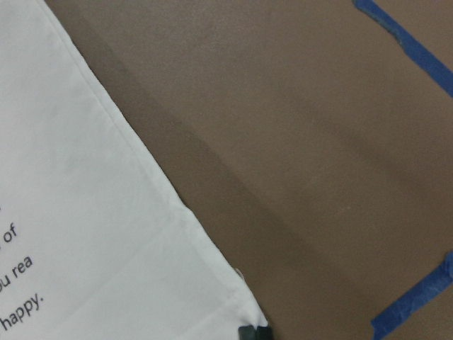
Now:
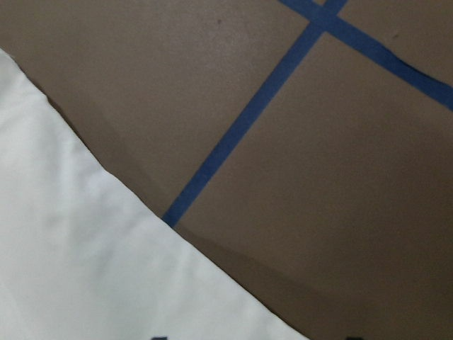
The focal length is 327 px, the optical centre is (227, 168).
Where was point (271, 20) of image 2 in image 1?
out of view
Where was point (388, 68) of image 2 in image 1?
out of view
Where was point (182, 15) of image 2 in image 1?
out of view
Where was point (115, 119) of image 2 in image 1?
out of view
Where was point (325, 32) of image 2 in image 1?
out of view
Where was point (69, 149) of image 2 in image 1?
out of view
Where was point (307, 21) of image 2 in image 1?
out of view
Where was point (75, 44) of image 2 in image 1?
out of view
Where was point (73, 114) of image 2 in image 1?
out of view
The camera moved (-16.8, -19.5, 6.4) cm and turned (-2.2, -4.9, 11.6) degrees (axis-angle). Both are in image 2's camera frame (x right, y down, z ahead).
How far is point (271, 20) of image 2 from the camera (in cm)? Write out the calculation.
Same point in image 1: out of view, so can't triangulate
Depth by eye: about 19.3 cm
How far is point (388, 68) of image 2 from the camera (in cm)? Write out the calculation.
Same point in image 1: out of view, so can't triangulate
Depth by eye: about 17.4 cm
